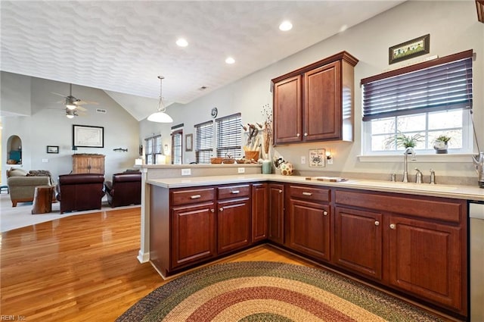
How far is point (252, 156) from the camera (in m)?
3.998
